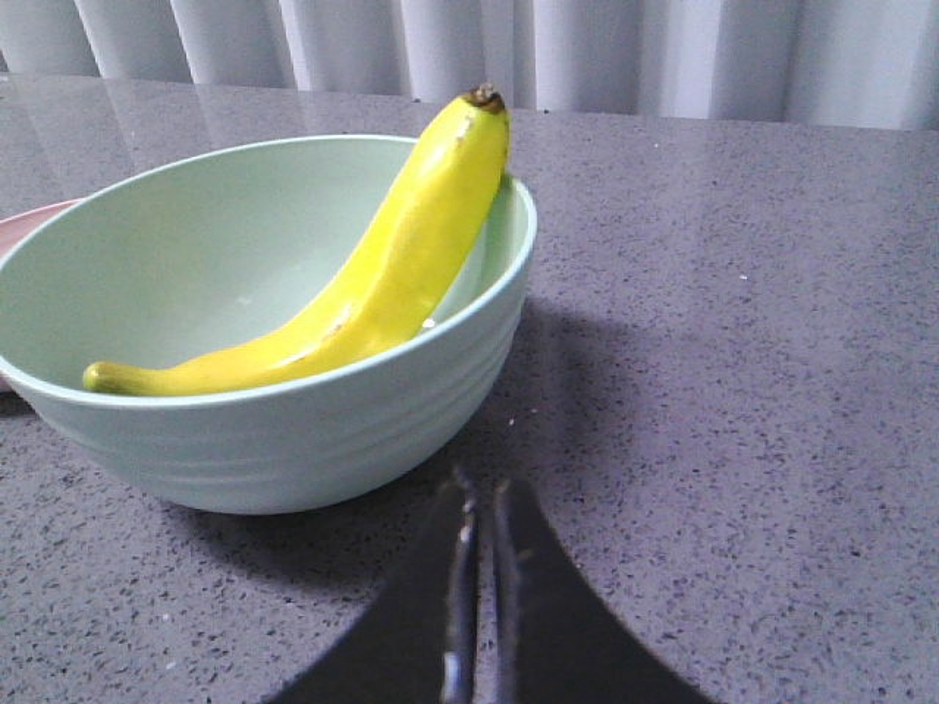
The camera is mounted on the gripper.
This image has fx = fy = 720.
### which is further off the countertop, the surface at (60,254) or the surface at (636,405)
surface at (60,254)

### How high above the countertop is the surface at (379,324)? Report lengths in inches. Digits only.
2.0

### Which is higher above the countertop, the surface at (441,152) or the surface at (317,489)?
surface at (441,152)

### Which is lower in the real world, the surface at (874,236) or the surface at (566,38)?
surface at (874,236)

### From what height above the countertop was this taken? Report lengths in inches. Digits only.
8.2

